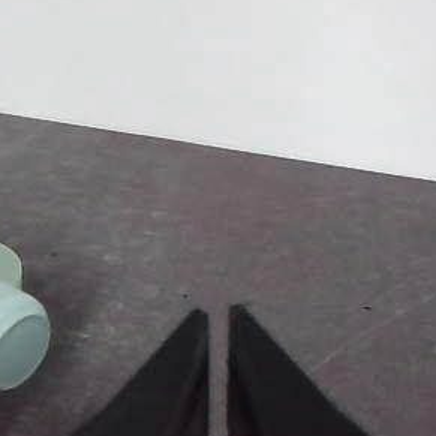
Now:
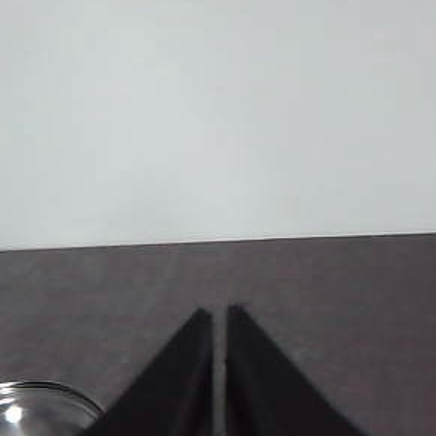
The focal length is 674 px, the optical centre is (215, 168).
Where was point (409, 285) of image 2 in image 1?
[281, 189]
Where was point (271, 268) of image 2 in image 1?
[144, 155]
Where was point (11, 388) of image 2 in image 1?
out of view
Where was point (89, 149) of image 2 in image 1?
out of view
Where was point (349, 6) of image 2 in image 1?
out of view
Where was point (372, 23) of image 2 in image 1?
out of view
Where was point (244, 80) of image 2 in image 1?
out of view
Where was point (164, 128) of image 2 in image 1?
out of view
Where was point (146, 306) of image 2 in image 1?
out of view
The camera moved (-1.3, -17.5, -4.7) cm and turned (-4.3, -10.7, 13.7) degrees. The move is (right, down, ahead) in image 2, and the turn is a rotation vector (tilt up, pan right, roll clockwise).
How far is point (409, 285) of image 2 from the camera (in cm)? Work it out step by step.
Match in image 1: (281, 189)
Lens distortion: small
Without the rotation = (281, 189) rotated by (4.3, 10.7, -13.7) degrees = (408, 106)
Shift in y = 106 - 285 = -179 px
Pixels from centre = 106 - 168 = -62 px
Depth = (focal length · move down - pixels from centre · move ahead) / shift = (674 · (-17.5) - (-62) · (-4.7)) / (-179) = (-11795 - 291.4) / (-179) = -12086.4 / (-179) = 67.5 cm
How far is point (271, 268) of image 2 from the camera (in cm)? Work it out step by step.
Match in image 1: (144, 155)
Lens distortion: small
Without the rotation = (144, 155) rotated by (4.3, 10.7, -13.7) degrees = (262, 107)
Shift in y = 107 - 268 = -161 px
Pixels from centre = 107 - 168 = -61 px
Depth = (focal length · move down - pixels from centre · move ahead) / shift = (674 · (-17.5) - (-61) · (-4.7)) / (-161) = (-11795 - 286.7) / (-161) = -12081.7 / (-161) = 75.0 cm
